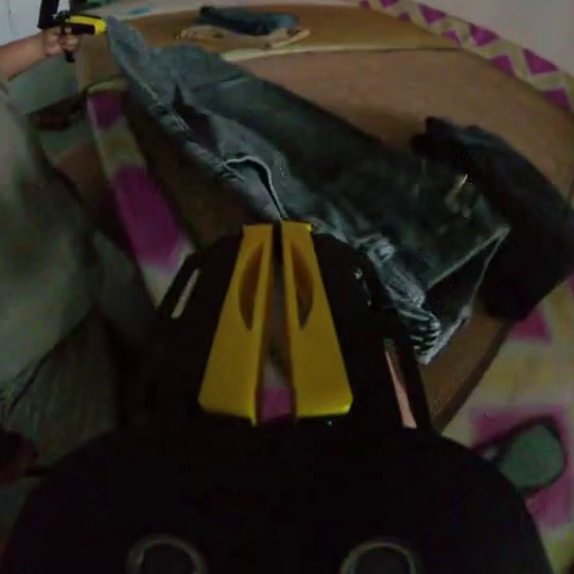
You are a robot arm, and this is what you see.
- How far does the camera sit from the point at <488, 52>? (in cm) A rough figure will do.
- 143 cm.
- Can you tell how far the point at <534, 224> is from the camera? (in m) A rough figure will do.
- 0.43 m.
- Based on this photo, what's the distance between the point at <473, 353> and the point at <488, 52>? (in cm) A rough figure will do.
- 236 cm.
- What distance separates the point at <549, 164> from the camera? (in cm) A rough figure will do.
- 74 cm.
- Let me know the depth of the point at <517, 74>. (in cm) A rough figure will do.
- 136 cm.
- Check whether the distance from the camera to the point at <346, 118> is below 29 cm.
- No.
